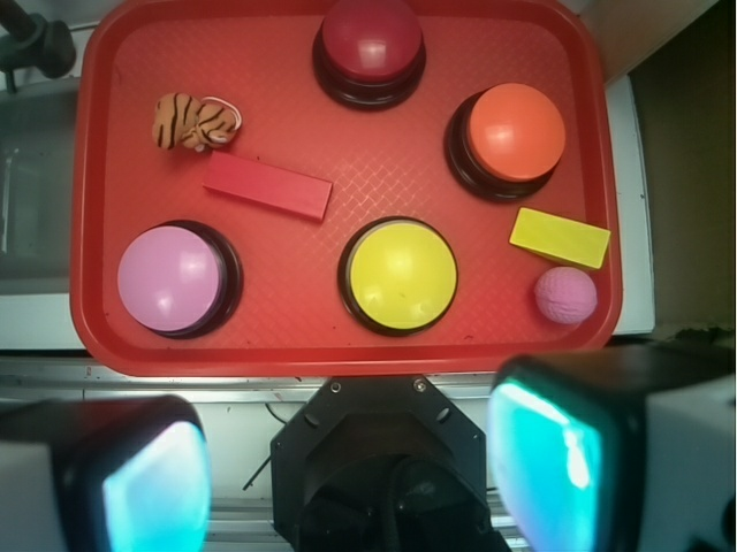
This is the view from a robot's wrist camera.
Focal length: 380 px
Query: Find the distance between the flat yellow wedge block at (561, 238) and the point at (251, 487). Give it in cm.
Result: My estimate is 29.5 centimetres.
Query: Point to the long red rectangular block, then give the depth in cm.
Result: (267, 188), 26.3 centimetres
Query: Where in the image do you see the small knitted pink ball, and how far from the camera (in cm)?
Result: (564, 294), 25.1 centimetres
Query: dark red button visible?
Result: yes
